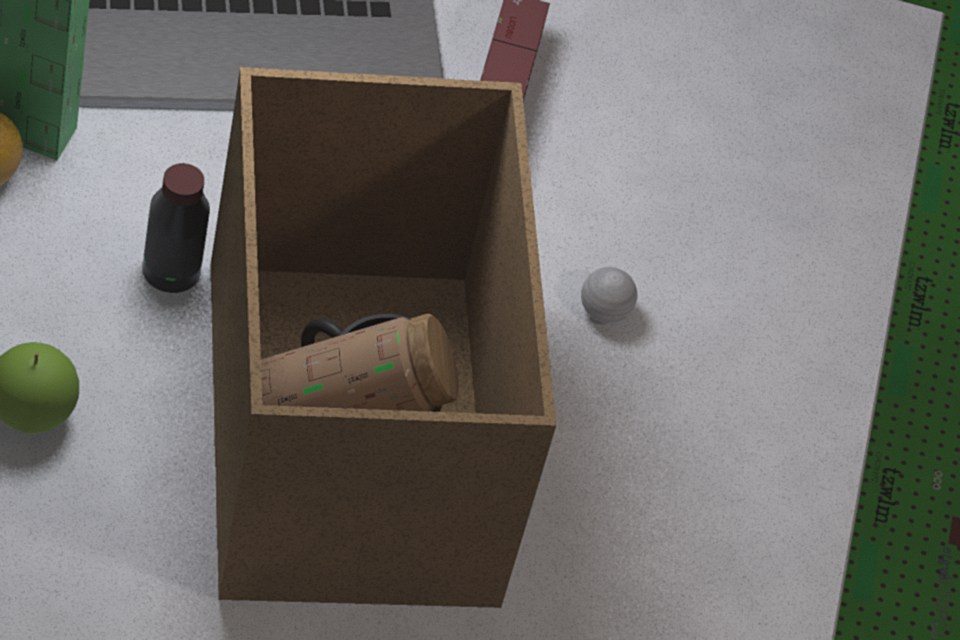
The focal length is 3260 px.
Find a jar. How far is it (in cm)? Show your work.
Location: (368, 369)
Opposite edges: (360, 330), (360, 408)
Apparent size = 408 - 330 = 78 px
Physical size: about 5.4 cm
Distance = focal length * physical size / apparent size = 3260 * 5.4 / 78 = 225.7 cm
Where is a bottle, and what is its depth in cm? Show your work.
Location: (176, 230)
Opposite edges: (147, 223), (206, 232)
Apparent size = sqrt((206 - 147)^2 + (232 - 223)^2) = 60 px
Physical size: about 4.4 cm
Distance = focal length * physical size / apparent size = 3260 * 4.4 / 60 = 239.1 cm
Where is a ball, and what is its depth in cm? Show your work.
Location: (609, 294)
Opposite edges: (581, 295), (636, 295)
Apparent size = 636 - 581 = 55 px
Physical size: about 4.1 cm
Distance = focal length * physical size / apparent size = 3260 * 4.1 / 55 = 243.0 cm
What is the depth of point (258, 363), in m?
2.123
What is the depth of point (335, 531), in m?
2.211
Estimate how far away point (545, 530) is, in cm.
234.8
